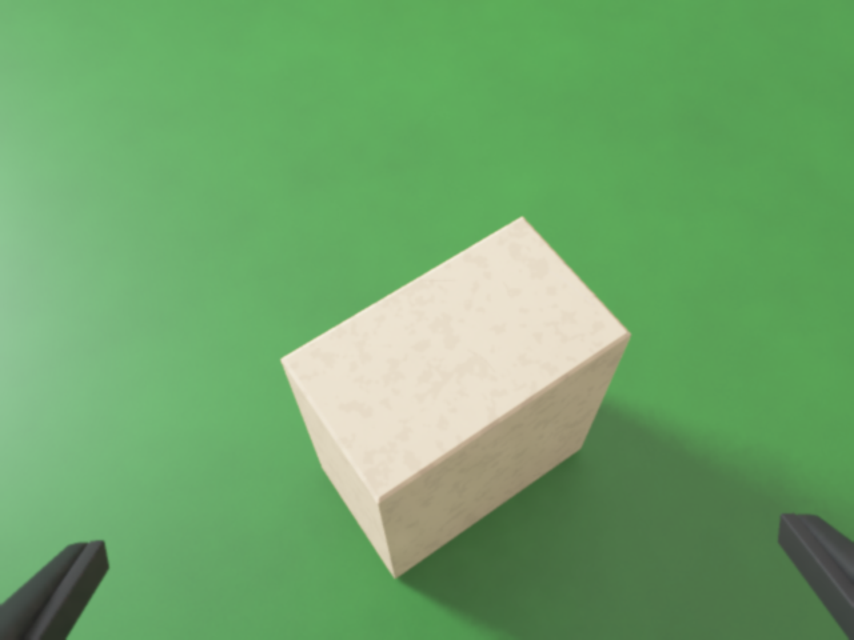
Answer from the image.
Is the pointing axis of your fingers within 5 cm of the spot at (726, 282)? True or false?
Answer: False.
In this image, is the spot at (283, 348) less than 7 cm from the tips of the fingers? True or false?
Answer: False.
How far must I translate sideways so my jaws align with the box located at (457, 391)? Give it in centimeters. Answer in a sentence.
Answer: It's 0.5 cm to the right.
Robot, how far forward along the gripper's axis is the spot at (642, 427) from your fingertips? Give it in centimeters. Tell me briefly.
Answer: Roughly 12.8 cm.
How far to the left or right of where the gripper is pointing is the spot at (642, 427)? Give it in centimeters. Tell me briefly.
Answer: From here, 6.5 cm to the right.
